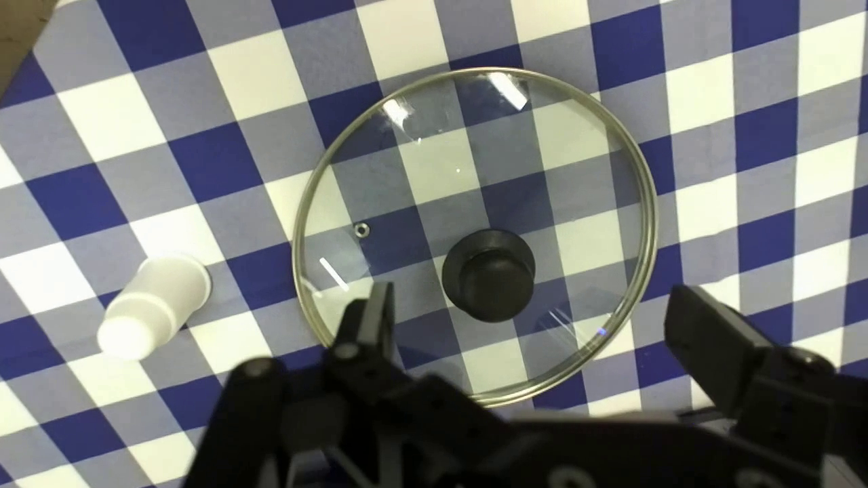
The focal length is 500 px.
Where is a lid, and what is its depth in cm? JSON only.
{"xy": [480, 204], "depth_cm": 33.2}
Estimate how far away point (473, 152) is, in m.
0.318
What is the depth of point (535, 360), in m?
0.385
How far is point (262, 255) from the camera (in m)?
0.333
